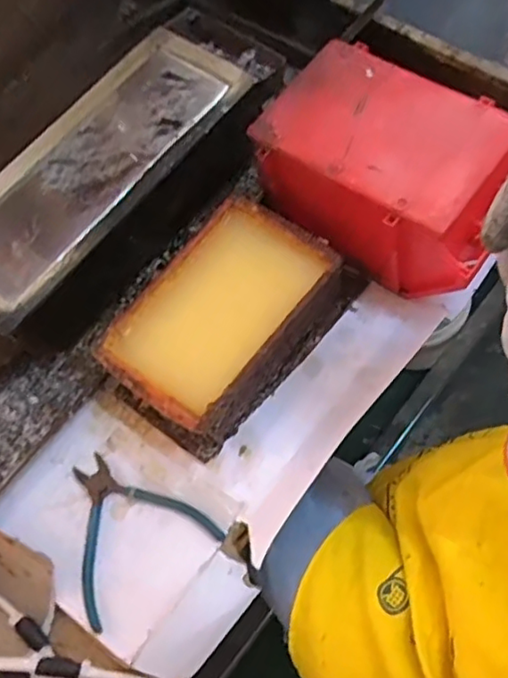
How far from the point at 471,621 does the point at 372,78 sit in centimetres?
46.2

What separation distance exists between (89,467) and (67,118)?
34.7cm

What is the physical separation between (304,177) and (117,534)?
0.351m

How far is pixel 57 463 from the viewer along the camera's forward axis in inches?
23.12

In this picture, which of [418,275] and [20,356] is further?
[20,356]

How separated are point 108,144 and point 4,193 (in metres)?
0.107

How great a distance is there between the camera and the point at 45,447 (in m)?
0.597

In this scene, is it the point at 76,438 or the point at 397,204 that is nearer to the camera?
the point at 397,204

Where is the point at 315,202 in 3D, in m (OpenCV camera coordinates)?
(0.058, -0.123, 0.563)

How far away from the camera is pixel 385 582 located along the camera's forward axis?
47.5cm

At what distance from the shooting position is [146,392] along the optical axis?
52.6 cm

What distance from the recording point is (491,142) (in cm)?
49.7

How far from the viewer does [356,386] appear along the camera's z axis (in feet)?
1.761

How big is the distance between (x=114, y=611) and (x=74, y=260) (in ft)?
0.997

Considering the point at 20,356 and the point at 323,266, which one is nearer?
the point at 323,266

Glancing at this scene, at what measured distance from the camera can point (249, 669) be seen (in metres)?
1.096

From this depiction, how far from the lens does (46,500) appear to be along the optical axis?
57.2 cm

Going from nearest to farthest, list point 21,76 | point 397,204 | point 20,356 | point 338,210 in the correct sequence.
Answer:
point 397,204 → point 338,210 → point 20,356 → point 21,76

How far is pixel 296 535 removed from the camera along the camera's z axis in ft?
1.780

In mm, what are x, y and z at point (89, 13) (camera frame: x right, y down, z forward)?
(-206, -418, 870)

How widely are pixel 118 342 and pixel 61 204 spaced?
0.489 ft

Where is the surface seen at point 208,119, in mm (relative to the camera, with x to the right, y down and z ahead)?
(-40, -210, 622)

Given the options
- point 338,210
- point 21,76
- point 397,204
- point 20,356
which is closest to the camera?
point 397,204
